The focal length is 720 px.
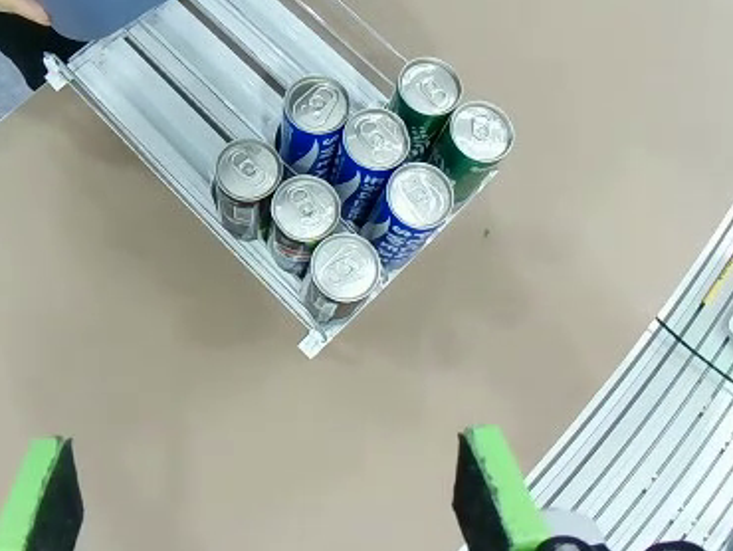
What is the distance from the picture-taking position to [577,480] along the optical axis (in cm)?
78.2

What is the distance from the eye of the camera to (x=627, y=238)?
2.315 ft

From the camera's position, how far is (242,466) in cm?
59.8

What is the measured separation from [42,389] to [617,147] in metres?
0.620

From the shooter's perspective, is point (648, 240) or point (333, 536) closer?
point (333, 536)

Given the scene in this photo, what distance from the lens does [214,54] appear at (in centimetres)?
67.0

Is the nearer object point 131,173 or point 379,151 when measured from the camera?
point 379,151

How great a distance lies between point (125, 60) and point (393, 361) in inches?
15.31

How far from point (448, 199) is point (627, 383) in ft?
1.400

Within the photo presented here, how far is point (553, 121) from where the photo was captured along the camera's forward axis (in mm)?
720

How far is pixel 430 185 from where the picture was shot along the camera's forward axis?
0.528 meters

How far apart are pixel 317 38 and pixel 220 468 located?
425mm

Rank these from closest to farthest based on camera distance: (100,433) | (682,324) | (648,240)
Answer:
1. (100,433)
2. (648,240)
3. (682,324)

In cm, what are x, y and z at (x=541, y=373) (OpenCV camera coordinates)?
(16.7, 9.3, 66.0)

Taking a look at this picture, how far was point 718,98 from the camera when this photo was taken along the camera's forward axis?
769mm

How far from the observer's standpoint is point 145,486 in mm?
580

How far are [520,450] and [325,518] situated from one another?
0.187 meters

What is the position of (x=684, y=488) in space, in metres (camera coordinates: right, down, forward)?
(0.397, 0.264, 0.800)

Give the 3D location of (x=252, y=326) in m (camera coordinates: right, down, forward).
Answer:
(-0.100, 0.045, 0.625)

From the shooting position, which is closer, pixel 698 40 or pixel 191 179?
pixel 191 179

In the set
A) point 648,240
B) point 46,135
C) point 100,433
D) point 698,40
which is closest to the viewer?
point 100,433

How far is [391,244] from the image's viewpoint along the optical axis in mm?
569

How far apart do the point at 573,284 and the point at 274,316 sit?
292 millimetres
